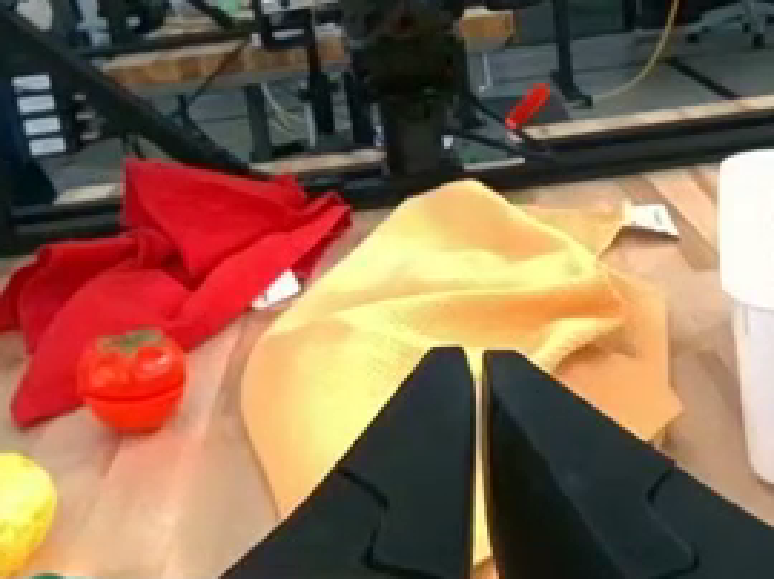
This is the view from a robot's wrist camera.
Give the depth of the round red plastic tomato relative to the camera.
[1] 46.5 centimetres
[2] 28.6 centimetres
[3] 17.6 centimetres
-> 1
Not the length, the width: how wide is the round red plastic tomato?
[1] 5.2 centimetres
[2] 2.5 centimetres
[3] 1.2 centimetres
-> 1
